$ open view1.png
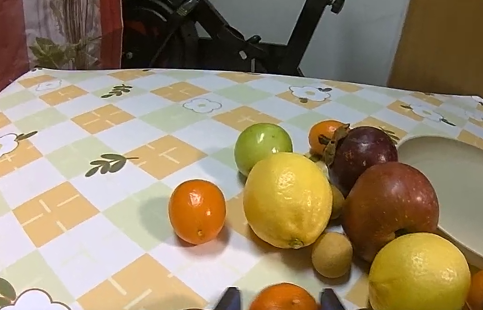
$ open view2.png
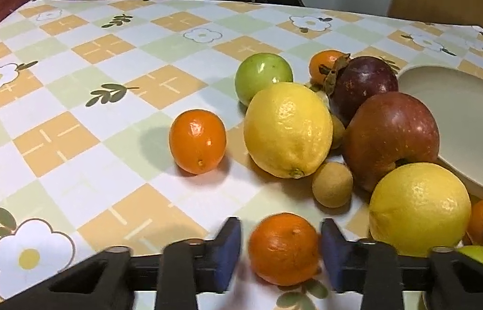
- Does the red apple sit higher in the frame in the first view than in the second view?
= no
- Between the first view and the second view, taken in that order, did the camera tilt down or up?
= down
